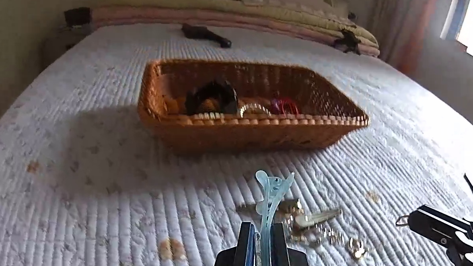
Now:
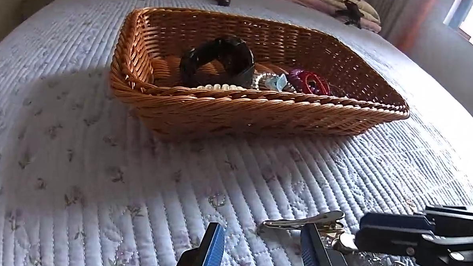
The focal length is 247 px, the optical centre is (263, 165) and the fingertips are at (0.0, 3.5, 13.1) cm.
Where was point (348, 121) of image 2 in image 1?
[316, 136]
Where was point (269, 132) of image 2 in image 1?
[251, 146]
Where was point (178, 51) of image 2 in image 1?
[184, 92]
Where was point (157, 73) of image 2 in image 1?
[170, 108]
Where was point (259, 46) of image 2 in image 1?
[248, 83]
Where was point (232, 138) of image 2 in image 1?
[223, 152]
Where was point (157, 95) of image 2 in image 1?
[170, 123]
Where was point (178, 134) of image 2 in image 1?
[185, 149]
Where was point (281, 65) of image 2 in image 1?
[266, 96]
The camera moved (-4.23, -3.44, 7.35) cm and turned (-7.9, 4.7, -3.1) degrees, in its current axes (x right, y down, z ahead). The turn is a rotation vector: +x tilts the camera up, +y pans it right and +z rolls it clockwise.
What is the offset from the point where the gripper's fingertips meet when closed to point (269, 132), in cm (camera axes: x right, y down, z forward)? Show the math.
In image 1: (251, 146)
Lens distortion: small
Without the rotation = (251, 146) rotated by (7.9, -4.7, 3.1) degrees = (232, 110)
Shift in x = 232 - 269 = -37 px
Pixels from centre = 232 - 263 = -31 px
Depth = (focal length * move right - pixels from centre * move ahead) / shift = (247 * (-4.23) - (-31) * 7.35) / (-37) = (-1044.81 - (-227.85)) / (-37) = -816.96 / (-37) = 22.1 cm
Right of the camera = (x - centre x) * depth / focal length = (269 - 263) * 22.1 / 247 = 0.5 cm
Down from the camera = (y - centre y) * depth / focal length = (132 - 165) * 22.1 / 247 = -3.0 cm
Offset = (right, down, depth) - fingertips = (0.5, -3.0, 22.1) - (0.0, 3.5, 13.1) = (0.5, -6.5, 9.0) cm
Would closing now pinch that exact spot? no
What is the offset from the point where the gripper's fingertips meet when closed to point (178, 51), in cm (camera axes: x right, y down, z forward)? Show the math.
In image 1: (184, 92)
Lens distortion: too large to triangulate
Depth by eye ≈ 25.4 cm
Right of the camera ≈ -10.0 cm
Down from the camera ≈ -13.3 cm
Offset = (right, down, depth) - fingertips = (-10.0, -13.3, 25.4) - (0.0, 3.5, 13.1) = (-10.0, -16.8, 12.3) cm
Would closing now pinch that exact spot? no
